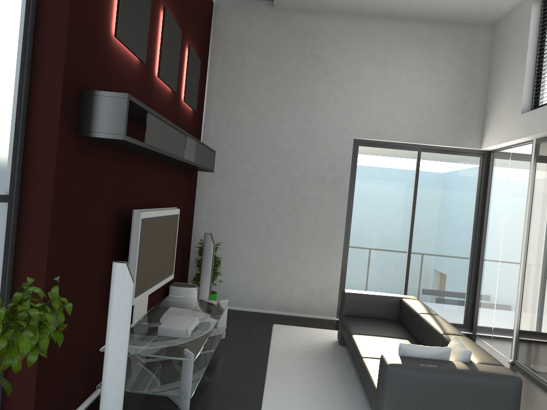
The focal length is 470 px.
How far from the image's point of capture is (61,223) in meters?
2.95

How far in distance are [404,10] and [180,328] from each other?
208 inches

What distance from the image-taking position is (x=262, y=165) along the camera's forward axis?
702cm

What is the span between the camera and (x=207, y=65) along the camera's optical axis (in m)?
7.01

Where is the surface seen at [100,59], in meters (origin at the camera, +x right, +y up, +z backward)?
(-1.20, 1.01, -3.29)

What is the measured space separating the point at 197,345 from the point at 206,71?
14.5ft

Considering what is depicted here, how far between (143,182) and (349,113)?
3.59 meters

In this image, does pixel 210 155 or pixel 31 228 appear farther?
pixel 210 155

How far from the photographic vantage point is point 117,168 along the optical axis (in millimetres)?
3812

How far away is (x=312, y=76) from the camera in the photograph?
22.9 feet

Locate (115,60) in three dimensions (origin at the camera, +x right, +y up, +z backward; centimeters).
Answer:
(-119, 108, -355)

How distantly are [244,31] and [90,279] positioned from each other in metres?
4.79

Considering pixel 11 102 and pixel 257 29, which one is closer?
pixel 11 102

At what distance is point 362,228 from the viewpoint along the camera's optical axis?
279 inches

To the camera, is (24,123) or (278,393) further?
(278,393)

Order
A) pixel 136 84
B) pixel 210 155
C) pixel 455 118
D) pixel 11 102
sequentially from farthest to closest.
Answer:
pixel 455 118 → pixel 210 155 → pixel 136 84 → pixel 11 102

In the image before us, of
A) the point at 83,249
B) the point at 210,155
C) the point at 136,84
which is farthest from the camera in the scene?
the point at 210,155

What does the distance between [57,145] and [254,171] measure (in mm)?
4331

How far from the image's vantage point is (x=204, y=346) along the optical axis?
480 cm

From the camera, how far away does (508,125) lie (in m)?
6.08

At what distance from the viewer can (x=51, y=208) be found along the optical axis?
2812 millimetres

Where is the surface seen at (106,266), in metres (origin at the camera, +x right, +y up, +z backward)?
(-1.33, -0.49, -3.77)

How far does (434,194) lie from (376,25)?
2.62m
